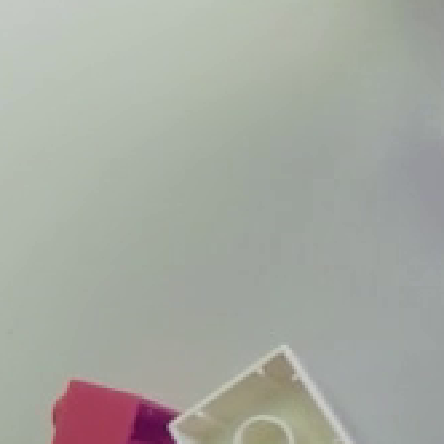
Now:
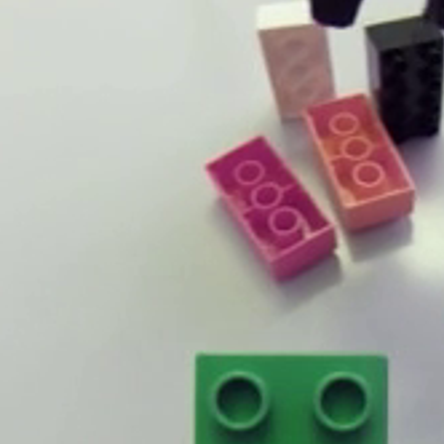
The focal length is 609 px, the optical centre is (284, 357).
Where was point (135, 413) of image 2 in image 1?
[287, 181]
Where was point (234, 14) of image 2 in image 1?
out of view
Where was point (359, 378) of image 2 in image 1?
moved
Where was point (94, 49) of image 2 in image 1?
out of view
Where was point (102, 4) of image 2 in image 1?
out of view
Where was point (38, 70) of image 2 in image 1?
out of view
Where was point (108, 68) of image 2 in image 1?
out of view
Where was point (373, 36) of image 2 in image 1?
out of view
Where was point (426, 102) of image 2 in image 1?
out of view
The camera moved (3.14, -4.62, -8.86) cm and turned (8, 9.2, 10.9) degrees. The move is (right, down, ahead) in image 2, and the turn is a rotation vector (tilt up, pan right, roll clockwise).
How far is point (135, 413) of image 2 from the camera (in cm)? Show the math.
Match in image 1: (287, 181)
Lens distortion: too large to triangulate
Estimated depth ≈ 25.5 cm
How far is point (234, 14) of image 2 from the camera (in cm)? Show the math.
Match in image 1: out of view, so can't triangulate
Estimated depth ≈ 33.4 cm
